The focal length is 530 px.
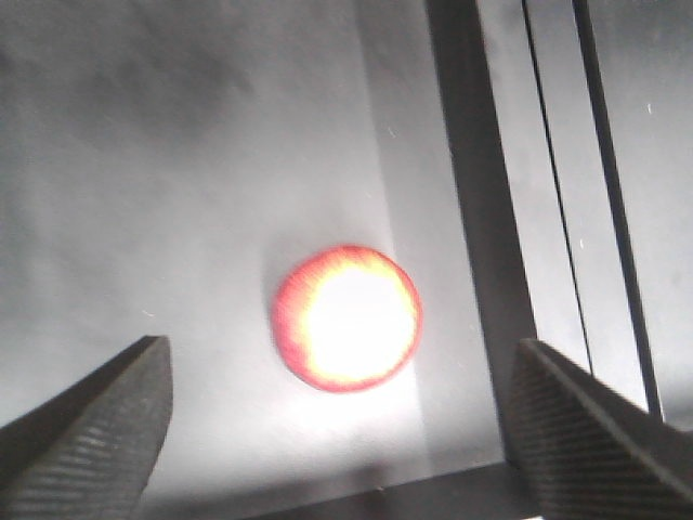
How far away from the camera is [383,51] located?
327 millimetres

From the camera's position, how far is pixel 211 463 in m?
0.30

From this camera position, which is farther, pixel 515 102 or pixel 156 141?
pixel 156 141

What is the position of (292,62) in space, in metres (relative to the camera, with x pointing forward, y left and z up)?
(0.320, 0.032, 0.107)

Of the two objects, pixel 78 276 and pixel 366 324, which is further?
pixel 78 276

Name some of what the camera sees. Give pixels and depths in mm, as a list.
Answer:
- dark shelf wall (476, 218): 308 mm

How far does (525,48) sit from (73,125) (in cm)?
24.4

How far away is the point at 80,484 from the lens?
3.20 inches

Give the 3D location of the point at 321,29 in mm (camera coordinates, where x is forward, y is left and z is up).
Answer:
(323, 15, 128)

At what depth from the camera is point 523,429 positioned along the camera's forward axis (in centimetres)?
11.5

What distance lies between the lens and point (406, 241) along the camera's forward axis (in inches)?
12.66

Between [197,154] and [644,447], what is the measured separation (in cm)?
27.7

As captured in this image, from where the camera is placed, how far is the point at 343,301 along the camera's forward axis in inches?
10.06

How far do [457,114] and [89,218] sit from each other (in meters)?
0.22

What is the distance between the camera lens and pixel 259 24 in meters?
0.32

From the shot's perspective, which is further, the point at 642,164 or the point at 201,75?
the point at 201,75

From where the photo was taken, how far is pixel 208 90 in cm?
31.2

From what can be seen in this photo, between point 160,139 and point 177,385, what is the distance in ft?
0.46
